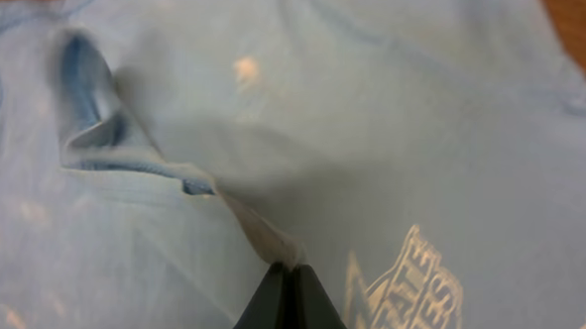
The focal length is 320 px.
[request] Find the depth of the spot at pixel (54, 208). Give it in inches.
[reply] 6.1
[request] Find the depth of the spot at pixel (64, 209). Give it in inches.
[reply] 6.1
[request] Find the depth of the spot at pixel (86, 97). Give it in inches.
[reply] 6.7
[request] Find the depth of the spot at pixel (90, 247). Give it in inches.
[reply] 6.0
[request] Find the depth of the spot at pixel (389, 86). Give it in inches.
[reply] 6.8
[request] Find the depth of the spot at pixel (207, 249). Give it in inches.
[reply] 6.0
